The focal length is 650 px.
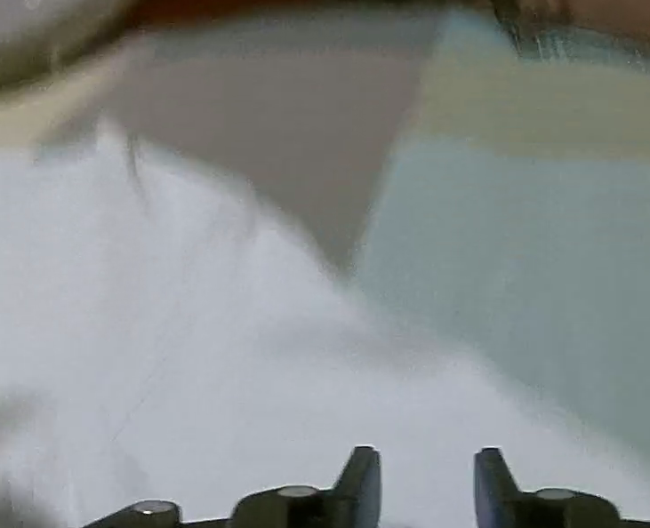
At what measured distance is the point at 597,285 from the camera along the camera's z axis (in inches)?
9.82

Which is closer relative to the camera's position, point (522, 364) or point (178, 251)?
point (522, 364)

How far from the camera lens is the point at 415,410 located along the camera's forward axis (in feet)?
0.662

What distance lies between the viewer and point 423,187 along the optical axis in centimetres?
31.5

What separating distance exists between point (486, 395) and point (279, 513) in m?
0.129

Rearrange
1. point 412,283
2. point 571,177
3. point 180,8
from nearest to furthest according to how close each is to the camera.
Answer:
point 412,283 < point 571,177 < point 180,8

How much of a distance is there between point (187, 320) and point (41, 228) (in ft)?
0.397

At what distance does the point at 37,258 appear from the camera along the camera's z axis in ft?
0.965

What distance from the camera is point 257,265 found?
0.873ft

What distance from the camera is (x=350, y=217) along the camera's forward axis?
0.985 feet

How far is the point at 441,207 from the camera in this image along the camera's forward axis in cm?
30.1

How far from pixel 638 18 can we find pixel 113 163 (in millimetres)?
388

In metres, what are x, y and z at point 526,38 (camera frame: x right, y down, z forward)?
(0.146, -0.172, 0.461)

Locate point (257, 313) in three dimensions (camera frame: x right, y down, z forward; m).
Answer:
(-0.025, 0.018, 0.244)

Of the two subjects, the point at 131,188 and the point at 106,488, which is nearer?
the point at 106,488

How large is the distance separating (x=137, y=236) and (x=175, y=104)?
15.8 centimetres

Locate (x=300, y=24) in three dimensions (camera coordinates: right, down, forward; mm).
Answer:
(-24, -196, 519)

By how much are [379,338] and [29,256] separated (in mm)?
179

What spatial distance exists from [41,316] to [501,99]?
0.284 m

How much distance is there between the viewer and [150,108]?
42.1 centimetres

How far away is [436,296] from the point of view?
25.3 cm

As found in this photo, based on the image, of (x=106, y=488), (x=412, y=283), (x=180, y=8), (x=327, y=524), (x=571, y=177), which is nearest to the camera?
(x=327, y=524)

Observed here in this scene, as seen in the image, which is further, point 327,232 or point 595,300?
point 327,232
